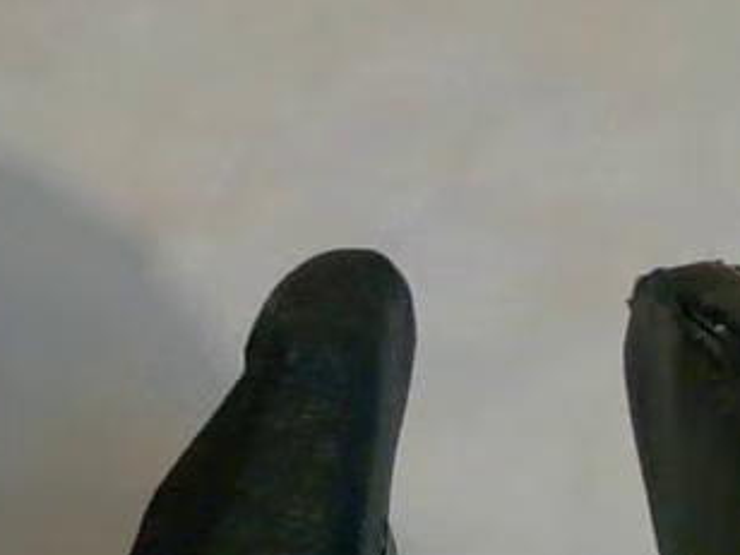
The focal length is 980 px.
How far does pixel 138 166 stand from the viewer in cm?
45.6

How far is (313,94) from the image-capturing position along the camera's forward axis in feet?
1.600

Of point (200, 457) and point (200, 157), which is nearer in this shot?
point (200, 457)

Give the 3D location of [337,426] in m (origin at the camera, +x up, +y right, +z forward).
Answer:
(-0.010, -0.002, 0.069)

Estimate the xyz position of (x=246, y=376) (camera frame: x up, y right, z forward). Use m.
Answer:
(-0.008, -0.009, 0.077)

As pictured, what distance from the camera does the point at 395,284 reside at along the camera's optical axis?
94 millimetres

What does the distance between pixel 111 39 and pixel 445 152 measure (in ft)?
0.746

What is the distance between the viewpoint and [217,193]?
0.434m

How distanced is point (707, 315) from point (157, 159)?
0.401m

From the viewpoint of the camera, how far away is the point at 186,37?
54.7 centimetres

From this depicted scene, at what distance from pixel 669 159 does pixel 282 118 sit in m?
0.184

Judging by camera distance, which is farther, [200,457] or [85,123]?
[85,123]

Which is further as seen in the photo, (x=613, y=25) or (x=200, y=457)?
(x=613, y=25)

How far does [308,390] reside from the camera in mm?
72

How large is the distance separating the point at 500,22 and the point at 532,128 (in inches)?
4.01

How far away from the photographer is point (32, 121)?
495 millimetres

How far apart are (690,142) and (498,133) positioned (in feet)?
0.284

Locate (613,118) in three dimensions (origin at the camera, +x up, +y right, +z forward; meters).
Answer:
(0.073, 0.113, 0.443)

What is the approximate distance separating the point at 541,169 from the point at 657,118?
6.4cm

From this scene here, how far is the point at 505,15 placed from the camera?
526 mm

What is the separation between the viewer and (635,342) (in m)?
0.101
